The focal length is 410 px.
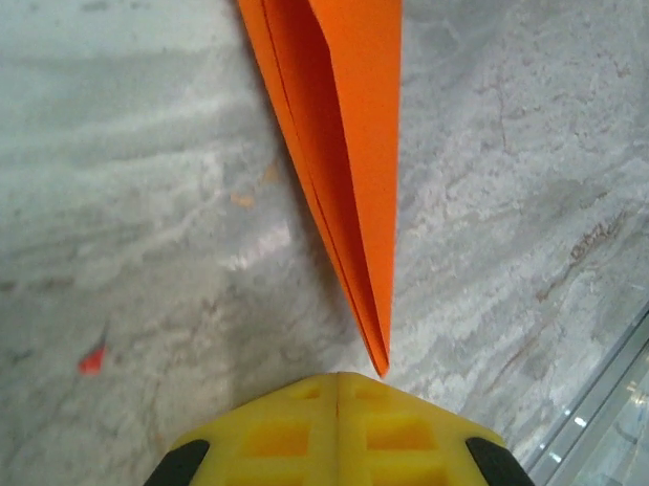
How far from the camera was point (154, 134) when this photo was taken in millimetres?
62

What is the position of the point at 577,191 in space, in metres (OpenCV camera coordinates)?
(0.095, -0.019, 0.152)

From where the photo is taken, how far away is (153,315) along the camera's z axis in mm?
69

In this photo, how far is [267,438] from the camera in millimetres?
72

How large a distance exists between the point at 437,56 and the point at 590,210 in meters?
0.112

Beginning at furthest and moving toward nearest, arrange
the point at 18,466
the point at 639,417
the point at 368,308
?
the point at 639,417 > the point at 368,308 > the point at 18,466

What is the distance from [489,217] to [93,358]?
106mm

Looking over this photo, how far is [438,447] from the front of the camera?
0.061m

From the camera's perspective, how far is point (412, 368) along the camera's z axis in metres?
0.116

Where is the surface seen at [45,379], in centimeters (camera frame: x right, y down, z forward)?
(-4.2, 2.0, 6.1)

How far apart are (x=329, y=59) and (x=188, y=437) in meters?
0.069

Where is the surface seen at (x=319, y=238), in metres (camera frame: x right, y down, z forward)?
(-0.001, -0.001, 0.086)

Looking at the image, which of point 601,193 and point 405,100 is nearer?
point 405,100

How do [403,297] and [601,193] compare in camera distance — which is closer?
[403,297]

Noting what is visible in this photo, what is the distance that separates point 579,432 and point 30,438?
0.257 meters

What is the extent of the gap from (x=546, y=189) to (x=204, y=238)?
11.9cm

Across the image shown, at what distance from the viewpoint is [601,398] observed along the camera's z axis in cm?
23.5

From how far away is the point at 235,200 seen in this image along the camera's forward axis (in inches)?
2.85

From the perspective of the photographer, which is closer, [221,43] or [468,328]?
[221,43]

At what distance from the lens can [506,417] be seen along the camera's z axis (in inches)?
6.42

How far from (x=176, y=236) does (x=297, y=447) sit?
0.138 feet

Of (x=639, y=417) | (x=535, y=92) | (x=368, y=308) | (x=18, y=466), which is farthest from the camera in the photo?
(x=639, y=417)

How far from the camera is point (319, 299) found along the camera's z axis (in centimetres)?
8.9
